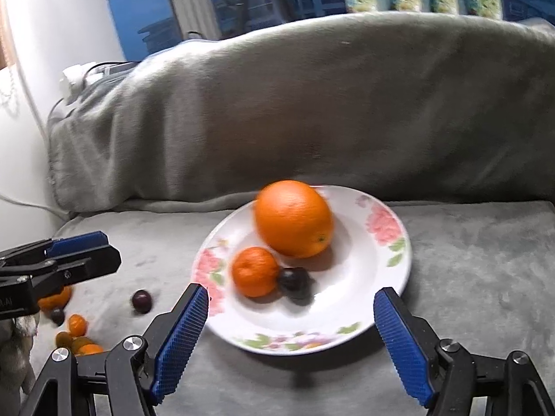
Question: Camera-to-dark fruit located at (292, 279) range? Use cm.
Answer: 19.7

Question: Estimate, in the real 3D scene, the distance from the white floral plate located at (369, 255) to the dark fruit located at (292, 279). Use cm.
Answer: 6.6

Question: What's the actual width across the dark fruit located at (292, 279)? Use cm.
Answer: 2.5

